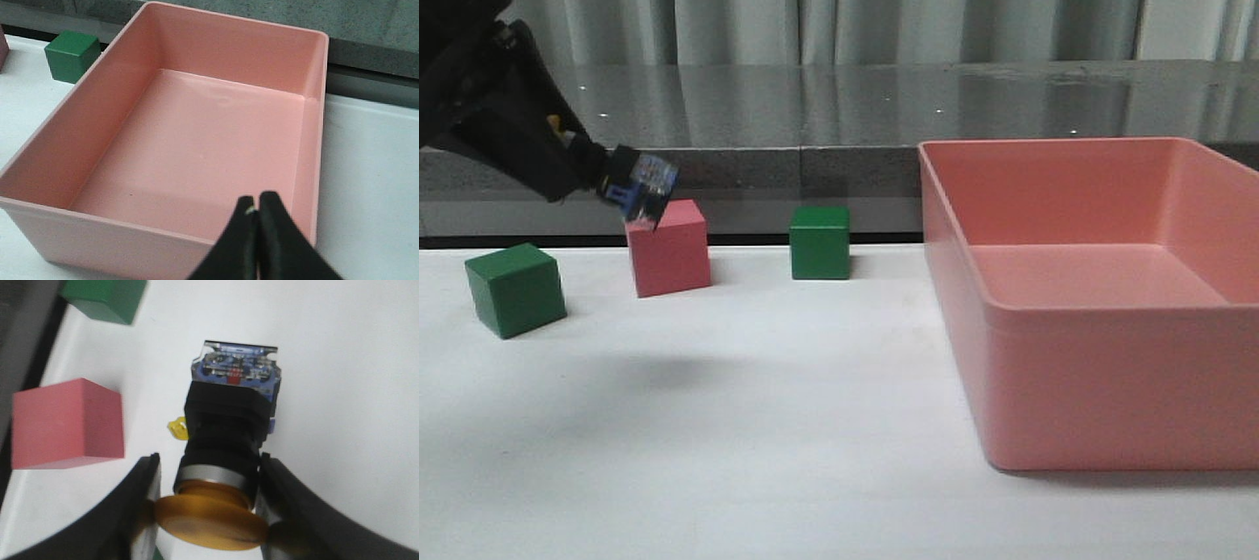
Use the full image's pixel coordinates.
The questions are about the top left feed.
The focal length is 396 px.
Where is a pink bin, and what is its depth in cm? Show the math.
Pixel: (45, 144)
Edges: (42, 125), (319, 175)
Size in pixels = √((319 − 42)² + (175 − 125)²) = 281 px
Real size ≈ 24.0 cm
Depth = focal length × real size ÷ size in pixels = 396 × 24.0 ÷ 281 = 33.8 cm
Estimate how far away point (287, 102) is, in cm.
55.3
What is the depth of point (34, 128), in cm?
46.5
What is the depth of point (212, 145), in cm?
47.7
